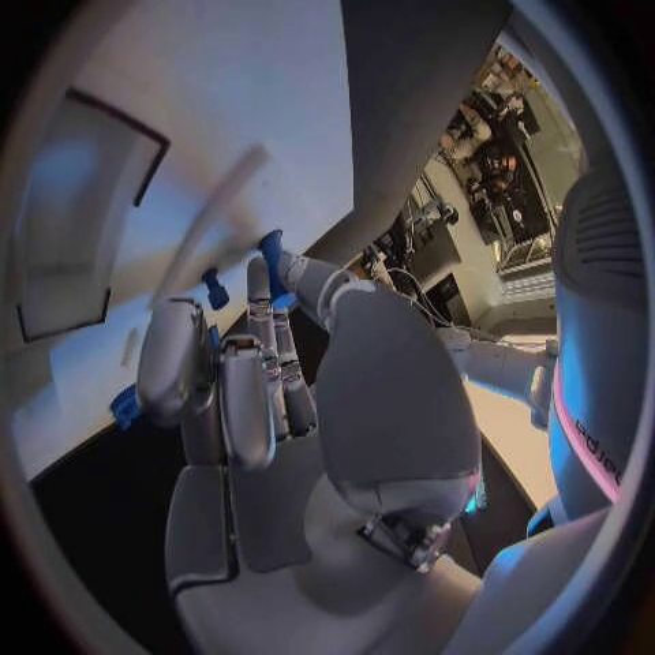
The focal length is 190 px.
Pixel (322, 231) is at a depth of 21 centimetres.
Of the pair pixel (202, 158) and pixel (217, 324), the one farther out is pixel (217, 324).
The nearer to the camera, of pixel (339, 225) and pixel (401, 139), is pixel (401, 139).
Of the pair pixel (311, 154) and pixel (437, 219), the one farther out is pixel (437, 219).
